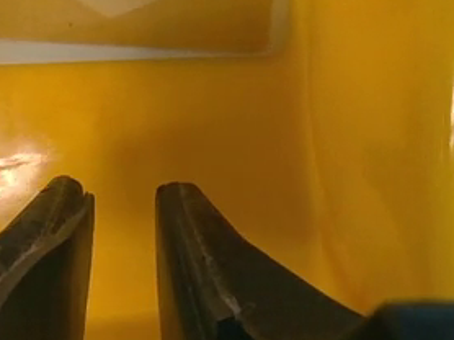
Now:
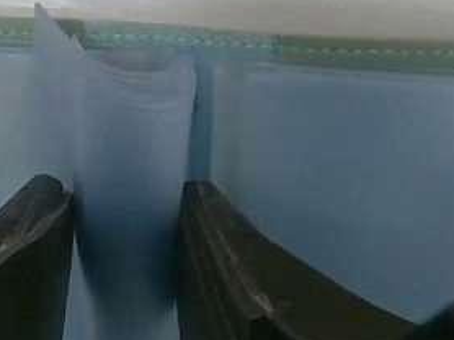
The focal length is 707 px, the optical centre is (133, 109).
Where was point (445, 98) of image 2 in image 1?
out of view
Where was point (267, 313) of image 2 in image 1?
on the gripper
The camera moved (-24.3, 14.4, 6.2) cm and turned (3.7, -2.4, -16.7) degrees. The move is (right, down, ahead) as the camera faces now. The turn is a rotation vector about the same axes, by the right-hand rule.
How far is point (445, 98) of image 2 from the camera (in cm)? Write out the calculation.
Match in image 1: out of view, so can't triangulate
Estimated depth ~ 15.3 cm
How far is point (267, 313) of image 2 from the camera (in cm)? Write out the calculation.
Match in image 1: it moves with the camera, so can't triangulate
Estimated depth ~ 7.7 cm
